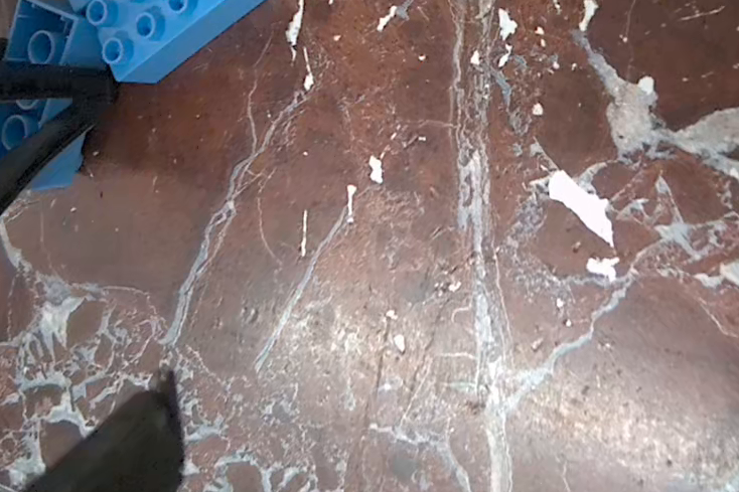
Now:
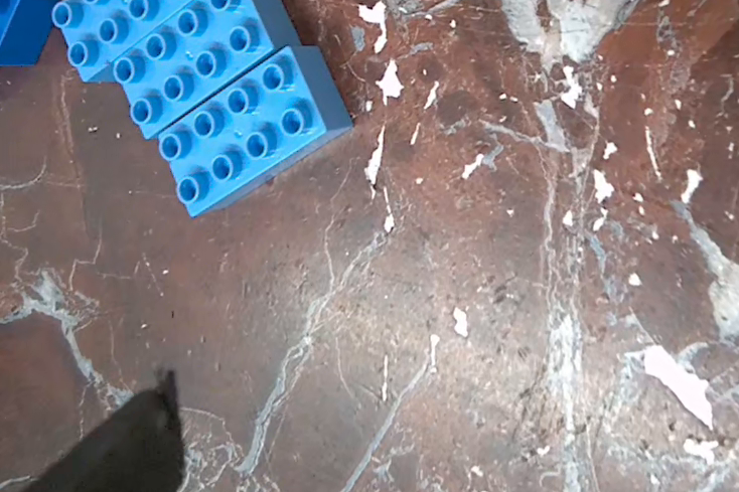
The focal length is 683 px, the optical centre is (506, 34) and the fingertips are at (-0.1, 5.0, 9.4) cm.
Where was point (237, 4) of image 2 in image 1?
out of view
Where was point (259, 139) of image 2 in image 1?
out of view
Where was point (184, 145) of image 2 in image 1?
[110, 11]
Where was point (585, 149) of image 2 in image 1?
out of view
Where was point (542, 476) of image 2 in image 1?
[453, 312]
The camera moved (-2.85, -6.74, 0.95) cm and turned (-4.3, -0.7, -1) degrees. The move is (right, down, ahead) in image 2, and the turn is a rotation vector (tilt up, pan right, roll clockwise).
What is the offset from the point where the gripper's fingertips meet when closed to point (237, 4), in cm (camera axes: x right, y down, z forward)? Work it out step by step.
Match in image 1: out of view, so can't triangulate
Depth ~ 24.2 cm
Right of the camera = (x - centre x) * depth / focal length = (237 - 506) * 24.2 / 683 = -9.5 cm
Down from the camera = (y - centre y) * depth / focal length = (4 - 34) * 24.2 / 683 = -1.1 cm
From the fingertips = (right, down, depth) - fingertips = (-9.5, -1.1, 24.2) - (-0.1, 5.0, 9.4) = (-9.4, -6.1, 14.8) cm
If I closed now, would that point be between the fingertips? no
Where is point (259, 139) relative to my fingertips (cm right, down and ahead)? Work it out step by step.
Match in image 1: out of view, so can't triangulate
Depth ~ 23.8 cm
Right of the camera ~ -8.6 cm
Down from the camera ~ 3.4 cm
From the fingertips = (right, down, depth) - fingertips = (-8.6, 3.4, 23.8) - (-0.1, 5.0, 9.4) = (-8.5, -1.6, 14.4) cm
If I closed now, would that point be between the fingertips? no
